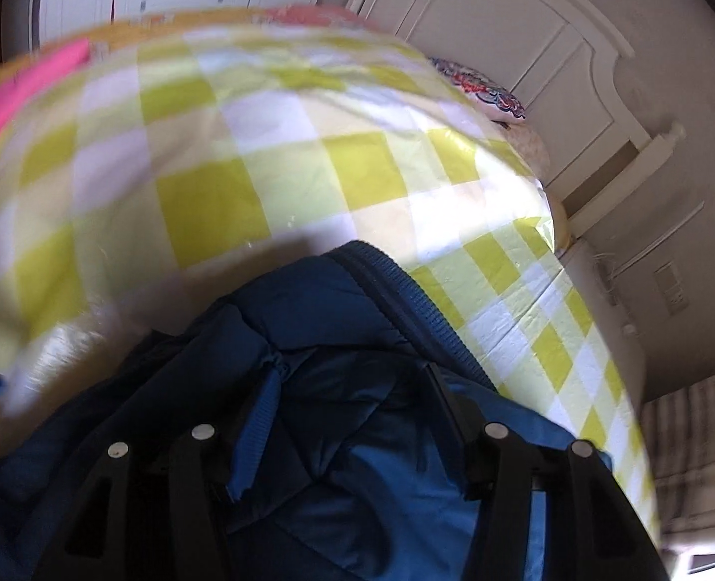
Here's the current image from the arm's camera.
**Question:** Guess how far the spot at (356, 148) is from the lens. (Unit: millimeters)
**Answer:** ~200 mm

**Question:** Distance, the spot at (212, 258) to the spot at (550, 95) (millimeters)?
**Answer:** ~1070 mm

**Question:** For this image, is the camera closer to the spot at (502, 275) or not, when compared with the spot at (550, 95)? (yes/no)
**Answer:** yes

**Question:** From where this photo was taken, how far away is the spot at (212, 258) (millimeters)?
**Answer:** ~146 mm

**Question:** Verify: the spot at (475, 406) has smaller depth from the camera than the spot at (99, 222). (yes/no)
**Answer:** yes

**Question:** Next, the distance between the spot at (581, 268) and the spot at (356, 148). (Unit: millimeters)
**Answer:** ~807 mm

**Question:** How far does the spot at (581, 268) lie from the point of view of this shot (millimeters)?
**Answer:** ~698 mm

**Question:** What's the as-the-crow-flies distance from the spot at (502, 275) to the spot at (99, 222) (millimeters)?
**Answer:** ~319 mm

